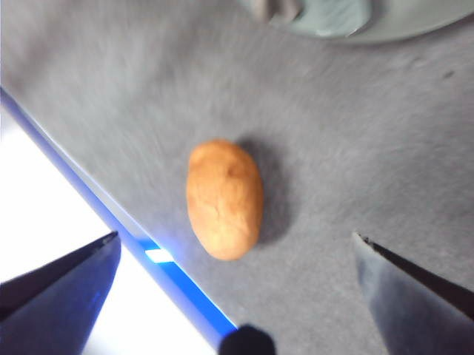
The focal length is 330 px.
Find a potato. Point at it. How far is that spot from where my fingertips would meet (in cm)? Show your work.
Where the fingertips would meet: at (242, 240), depth ≈ 13.4 cm
Potato: at (224, 188), depth ≈ 24.0 cm
Ahead = object depth - fingertip depth = 24.0 - 13.4 = 10.6 cm
Right of the fingertips ≈ -1.3 cm
Down from the fingertips ≈ -1.7 cm
Total distance = √(ahead² + right² + down²) = √(10.6² + (-1.3)² + (-1.7)²) = 10.8 cm
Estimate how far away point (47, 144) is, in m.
0.378
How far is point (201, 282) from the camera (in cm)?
29.6
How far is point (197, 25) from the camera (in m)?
0.323
